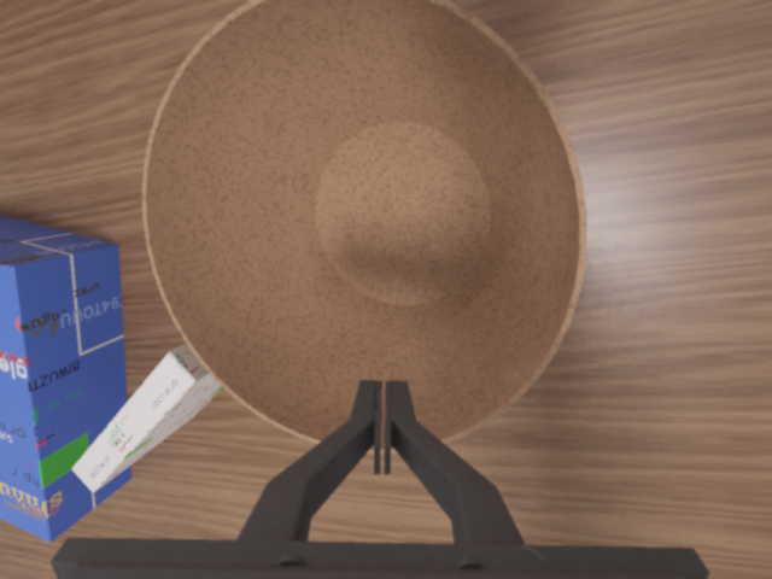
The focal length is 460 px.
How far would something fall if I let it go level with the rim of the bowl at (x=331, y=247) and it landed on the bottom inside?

87 mm.

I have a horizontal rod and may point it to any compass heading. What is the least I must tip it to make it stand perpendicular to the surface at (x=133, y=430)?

90 degrees.

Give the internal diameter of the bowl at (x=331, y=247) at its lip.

172 mm.

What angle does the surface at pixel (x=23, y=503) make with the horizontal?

0 degrees.

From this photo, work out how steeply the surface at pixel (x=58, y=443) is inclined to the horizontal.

90 degrees.

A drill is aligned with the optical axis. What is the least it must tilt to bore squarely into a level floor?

24 degrees.

